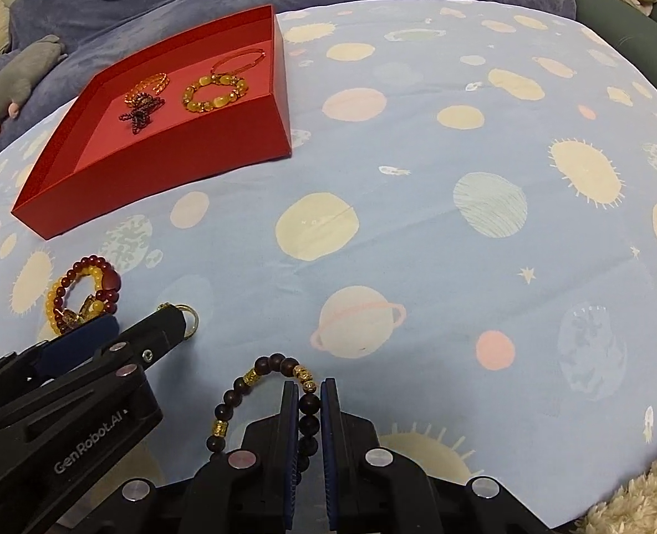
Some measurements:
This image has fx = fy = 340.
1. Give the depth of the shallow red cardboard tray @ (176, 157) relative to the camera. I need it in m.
0.20 meters
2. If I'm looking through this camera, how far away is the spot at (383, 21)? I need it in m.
0.34 meters
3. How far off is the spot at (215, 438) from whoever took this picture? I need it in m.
0.14 meters
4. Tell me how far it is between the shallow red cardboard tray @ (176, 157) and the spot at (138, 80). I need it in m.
0.26 meters
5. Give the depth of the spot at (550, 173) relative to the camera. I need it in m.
0.19 meters
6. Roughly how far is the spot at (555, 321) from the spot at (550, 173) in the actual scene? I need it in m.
0.11 meters
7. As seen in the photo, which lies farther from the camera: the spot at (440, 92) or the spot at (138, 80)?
The spot at (138, 80)
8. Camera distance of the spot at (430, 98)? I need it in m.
0.24 meters
